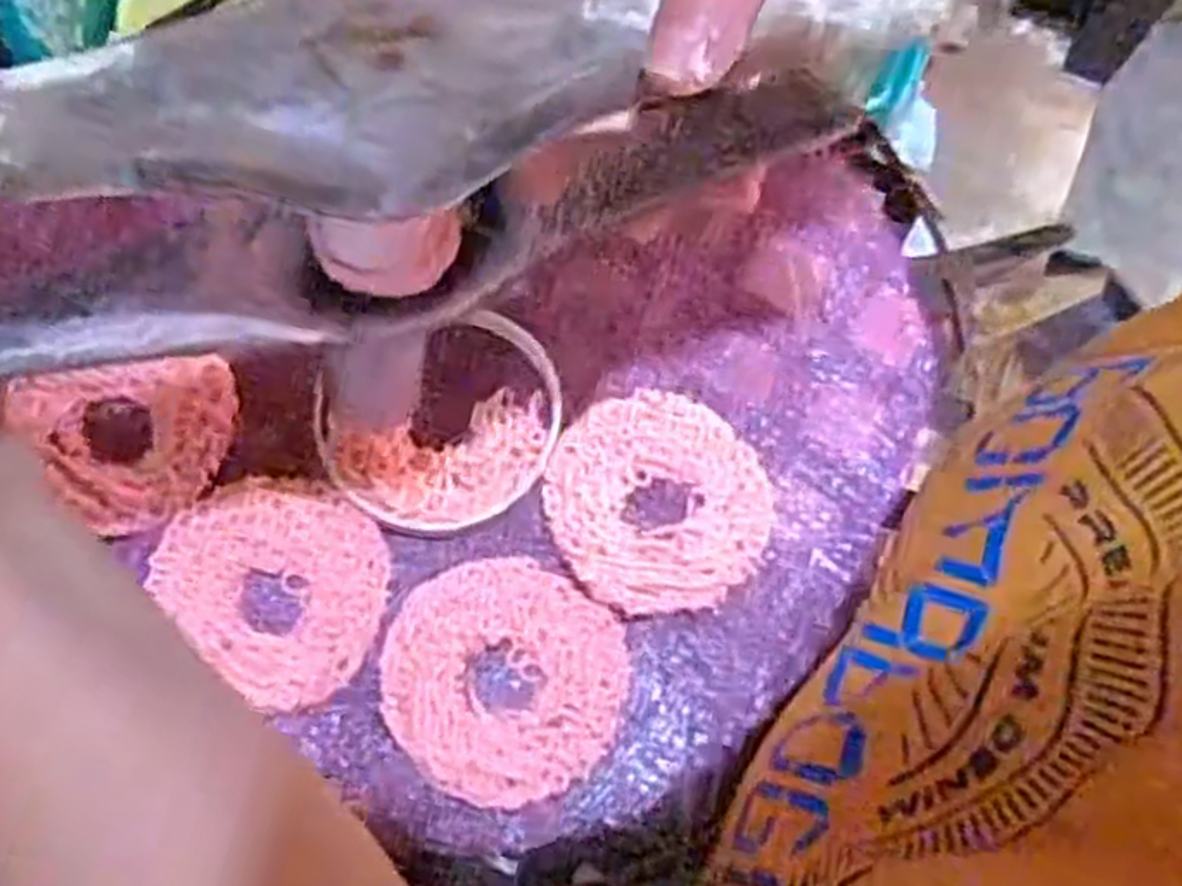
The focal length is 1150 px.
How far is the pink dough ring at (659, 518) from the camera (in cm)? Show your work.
Opposite edges: (541, 503), (776, 503)
Actual size: about 8.3 cm
Apparent size = 776 - 541 = 235 px
Distance = focal length * actual size / apparent size = 1150 * 8.3 / 235 = 40.6 cm
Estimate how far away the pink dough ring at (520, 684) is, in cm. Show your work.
Opposite edges: (504, 557), (504, 813)
Actual size: about 8.5 cm
Apparent size = 813 - 557 = 256 px
Distance = focal length * actual size / apparent size = 1150 * 8.5 / 256 = 38.2 cm
